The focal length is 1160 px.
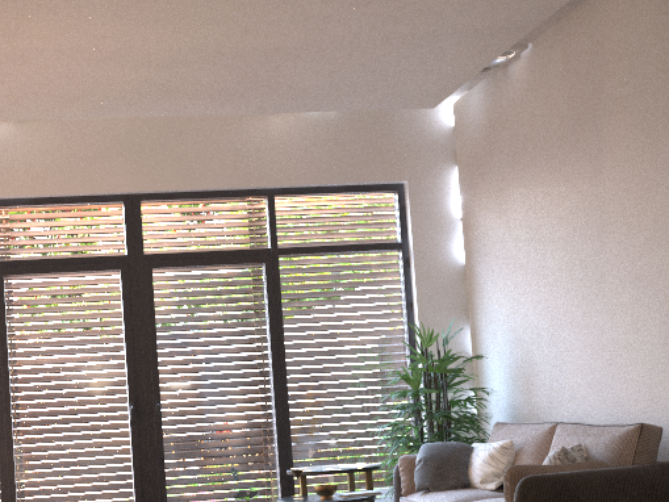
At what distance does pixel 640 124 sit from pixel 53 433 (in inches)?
194

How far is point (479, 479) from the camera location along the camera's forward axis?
772 cm

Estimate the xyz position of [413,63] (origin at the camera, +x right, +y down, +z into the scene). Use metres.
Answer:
(0.53, -1.28, 8.25)

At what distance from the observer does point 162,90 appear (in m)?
8.29

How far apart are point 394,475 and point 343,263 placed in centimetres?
214

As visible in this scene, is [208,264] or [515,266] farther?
[208,264]

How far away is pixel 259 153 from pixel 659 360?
389 cm

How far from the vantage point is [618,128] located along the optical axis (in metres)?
7.31

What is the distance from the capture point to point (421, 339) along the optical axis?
895 centimetres

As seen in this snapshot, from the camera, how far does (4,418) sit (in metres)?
8.84

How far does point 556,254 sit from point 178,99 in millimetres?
2919

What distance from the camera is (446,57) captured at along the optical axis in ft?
26.8

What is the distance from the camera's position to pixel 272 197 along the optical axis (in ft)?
31.6

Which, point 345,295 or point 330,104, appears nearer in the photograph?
point 330,104

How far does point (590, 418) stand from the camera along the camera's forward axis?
25.4 feet

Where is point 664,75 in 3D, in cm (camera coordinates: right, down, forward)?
(182, -96, 680)

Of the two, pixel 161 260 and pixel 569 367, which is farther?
pixel 161 260

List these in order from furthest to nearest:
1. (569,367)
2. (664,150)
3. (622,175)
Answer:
(569,367) → (622,175) → (664,150)

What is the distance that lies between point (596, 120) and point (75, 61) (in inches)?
130

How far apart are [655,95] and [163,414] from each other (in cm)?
450

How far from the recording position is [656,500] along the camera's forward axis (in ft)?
20.7

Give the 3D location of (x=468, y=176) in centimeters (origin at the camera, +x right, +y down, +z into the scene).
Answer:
(108, -59, 970)

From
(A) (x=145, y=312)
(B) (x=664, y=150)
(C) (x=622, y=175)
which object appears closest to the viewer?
(B) (x=664, y=150)
